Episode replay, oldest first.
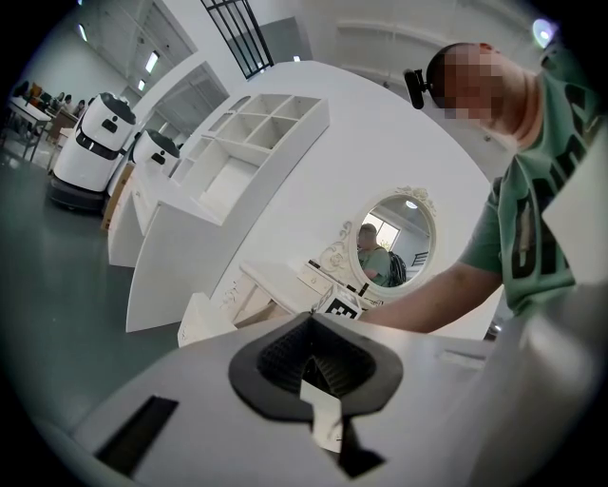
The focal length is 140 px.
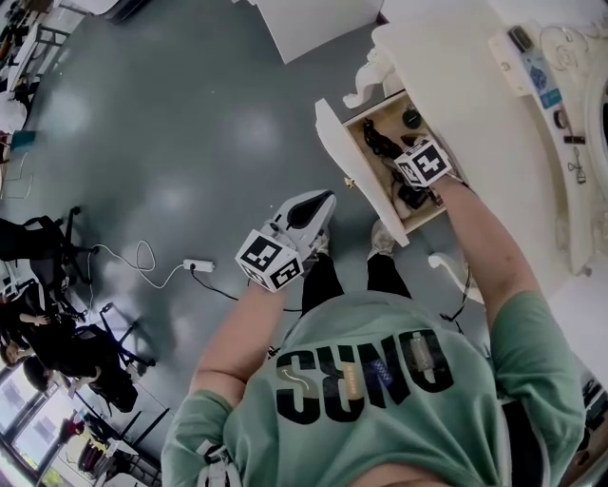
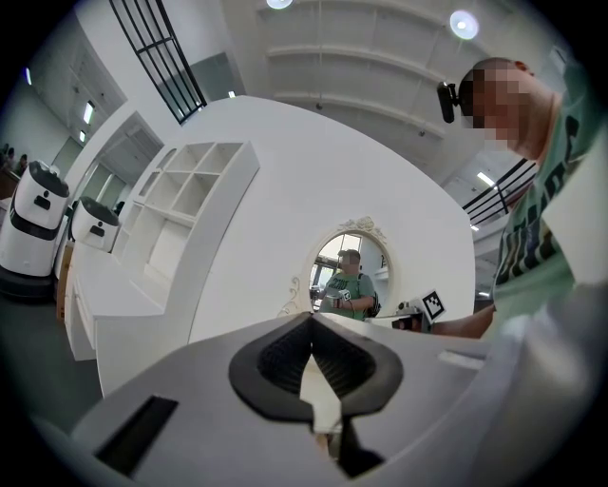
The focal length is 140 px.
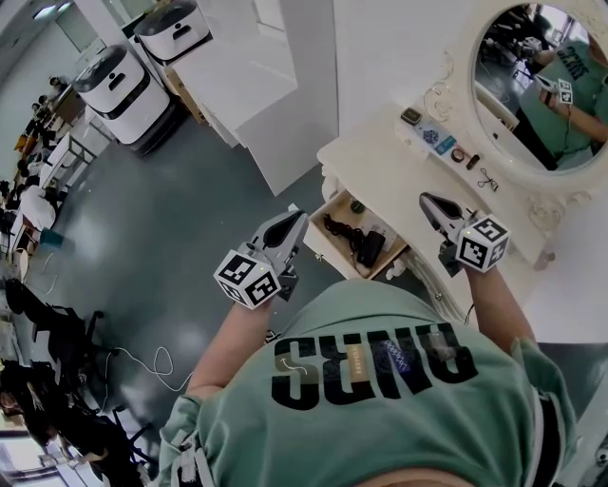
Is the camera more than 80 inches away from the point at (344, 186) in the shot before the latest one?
No.
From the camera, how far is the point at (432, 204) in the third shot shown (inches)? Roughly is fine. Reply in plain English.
Close to 36 inches.
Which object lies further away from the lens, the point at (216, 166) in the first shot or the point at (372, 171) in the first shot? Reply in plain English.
The point at (216, 166) in the first shot sits farther back.
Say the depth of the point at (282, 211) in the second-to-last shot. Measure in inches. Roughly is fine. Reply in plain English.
36 inches or so.
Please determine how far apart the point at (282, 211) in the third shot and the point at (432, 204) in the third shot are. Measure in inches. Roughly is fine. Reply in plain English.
Close to 46 inches.
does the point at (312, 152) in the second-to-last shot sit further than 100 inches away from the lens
No.
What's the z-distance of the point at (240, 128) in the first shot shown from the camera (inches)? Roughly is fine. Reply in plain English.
Approximately 42 inches.
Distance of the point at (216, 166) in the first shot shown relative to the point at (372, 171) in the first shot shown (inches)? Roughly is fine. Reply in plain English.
Looks like 52 inches.
